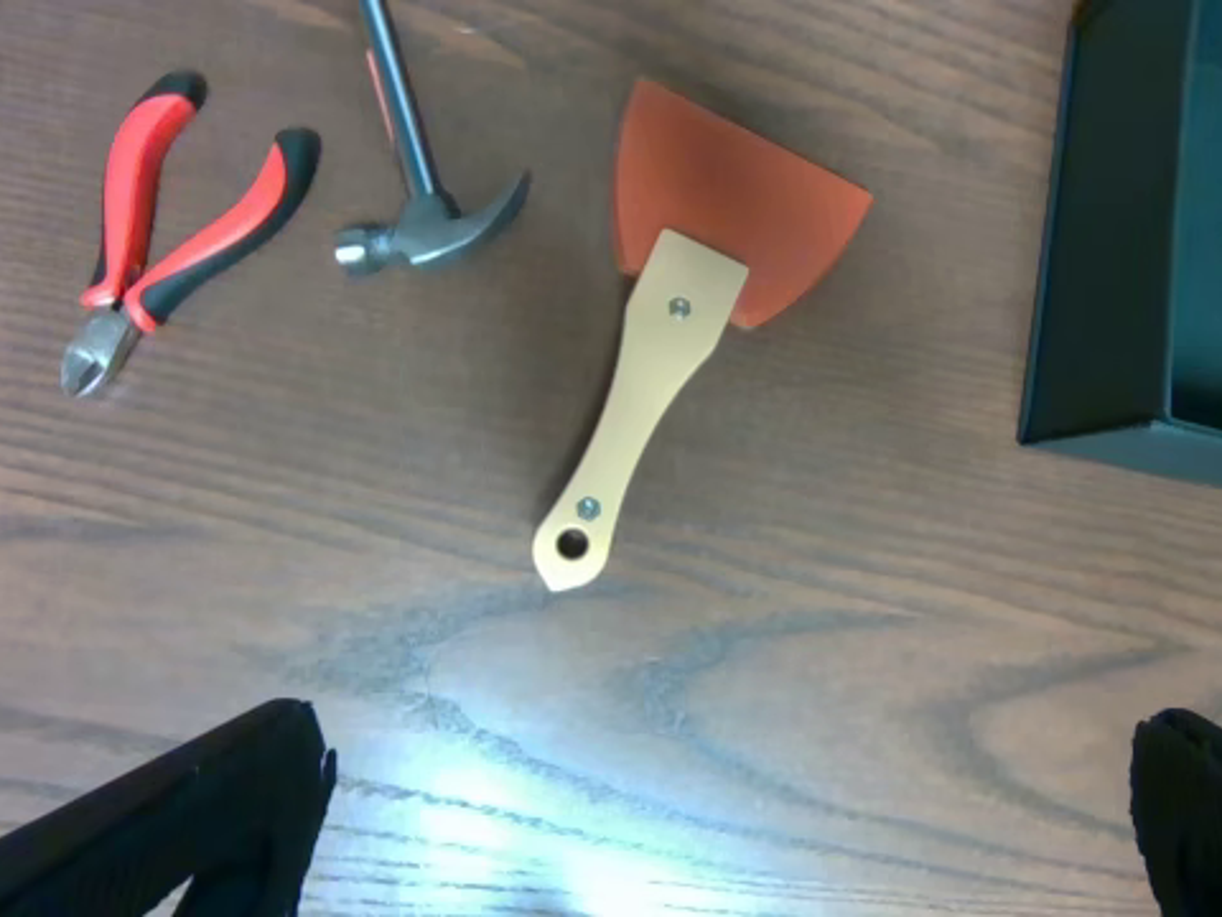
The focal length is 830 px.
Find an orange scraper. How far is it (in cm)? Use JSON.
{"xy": [734, 215], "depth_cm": 29.9}
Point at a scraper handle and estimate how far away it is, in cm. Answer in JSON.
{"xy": [683, 301], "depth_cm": 28.5}
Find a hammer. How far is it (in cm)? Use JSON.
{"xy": [434, 233], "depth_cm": 27.6}
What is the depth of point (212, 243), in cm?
27.0
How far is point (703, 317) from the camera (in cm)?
28.6
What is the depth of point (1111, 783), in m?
0.31
